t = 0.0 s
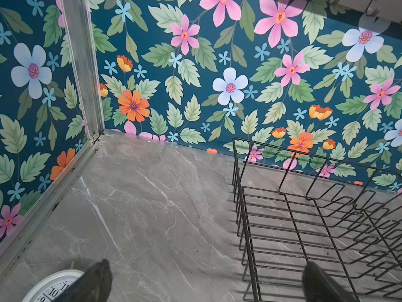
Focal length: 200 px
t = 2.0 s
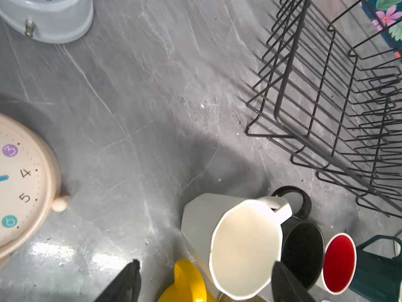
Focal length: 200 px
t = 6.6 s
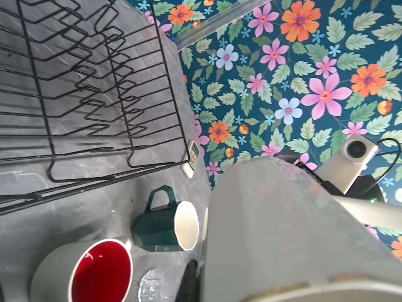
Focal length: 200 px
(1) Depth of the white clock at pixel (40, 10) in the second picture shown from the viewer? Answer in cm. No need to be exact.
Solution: Its depth is about 18 centimeters.
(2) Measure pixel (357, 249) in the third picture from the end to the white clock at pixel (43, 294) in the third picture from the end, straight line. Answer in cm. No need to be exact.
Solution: Looks like 58 centimeters.
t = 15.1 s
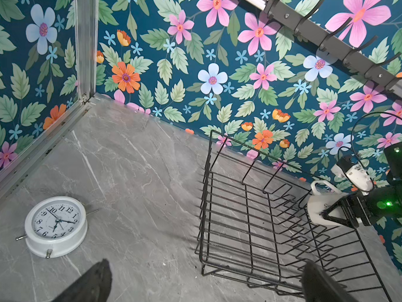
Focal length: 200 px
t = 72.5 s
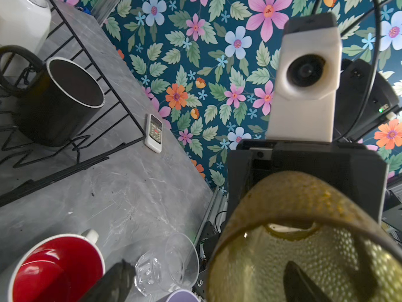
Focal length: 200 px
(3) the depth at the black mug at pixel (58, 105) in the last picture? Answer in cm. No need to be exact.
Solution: Roughly 26 centimeters from the viewpoint.
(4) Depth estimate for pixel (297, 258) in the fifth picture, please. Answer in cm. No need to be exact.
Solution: Somewhere near 10 centimeters.
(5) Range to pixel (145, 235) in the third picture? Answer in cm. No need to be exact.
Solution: 36 centimeters from the camera.
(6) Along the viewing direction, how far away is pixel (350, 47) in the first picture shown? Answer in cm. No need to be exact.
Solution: 44 centimeters or so.
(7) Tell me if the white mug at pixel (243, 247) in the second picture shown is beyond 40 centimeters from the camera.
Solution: No.
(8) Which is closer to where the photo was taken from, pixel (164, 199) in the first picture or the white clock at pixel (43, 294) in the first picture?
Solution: The white clock at pixel (43, 294) in the first picture is closer.
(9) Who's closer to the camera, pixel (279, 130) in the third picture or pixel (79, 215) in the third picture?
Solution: I'd say pixel (79, 215) in the third picture.
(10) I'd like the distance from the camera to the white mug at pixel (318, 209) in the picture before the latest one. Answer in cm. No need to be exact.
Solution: I'd estimate 50 centimeters.
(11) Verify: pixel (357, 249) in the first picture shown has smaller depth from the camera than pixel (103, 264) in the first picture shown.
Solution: No.
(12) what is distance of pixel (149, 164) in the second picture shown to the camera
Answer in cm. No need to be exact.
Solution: Depth: 25 centimeters.
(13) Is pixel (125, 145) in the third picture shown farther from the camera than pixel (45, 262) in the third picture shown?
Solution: Yes.
